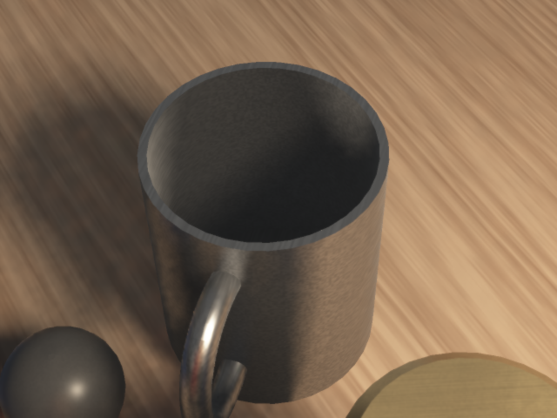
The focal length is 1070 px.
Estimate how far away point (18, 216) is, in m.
0.44
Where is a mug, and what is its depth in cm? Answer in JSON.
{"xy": [264, 188], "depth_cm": 41.2}
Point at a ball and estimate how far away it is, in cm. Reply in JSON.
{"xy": [62, 376], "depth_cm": 34.8}
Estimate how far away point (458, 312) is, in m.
0.41
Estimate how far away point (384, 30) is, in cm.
51.0
